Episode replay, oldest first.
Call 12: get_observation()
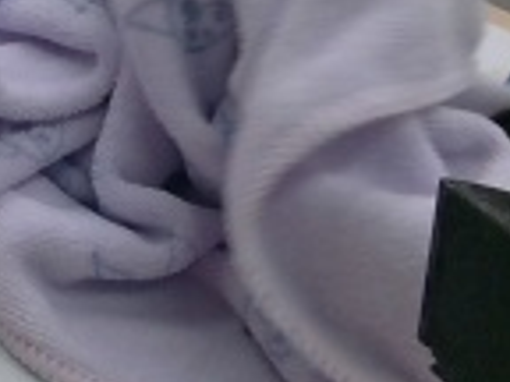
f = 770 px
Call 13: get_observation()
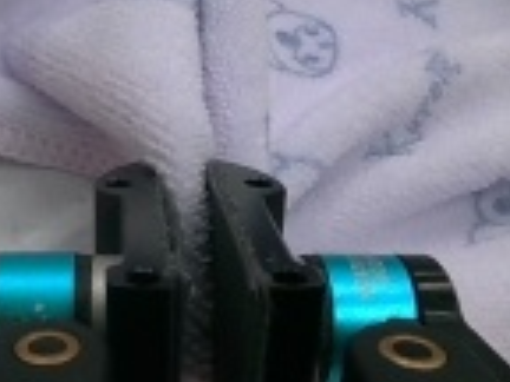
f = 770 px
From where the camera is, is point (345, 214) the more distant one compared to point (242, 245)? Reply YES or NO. YES
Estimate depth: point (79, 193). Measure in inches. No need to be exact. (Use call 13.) Around 5 in
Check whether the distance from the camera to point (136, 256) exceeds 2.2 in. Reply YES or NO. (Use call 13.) YES
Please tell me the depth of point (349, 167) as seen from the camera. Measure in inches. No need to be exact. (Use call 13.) Around 5 in
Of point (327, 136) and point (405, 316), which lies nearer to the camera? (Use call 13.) Point (405, 316)
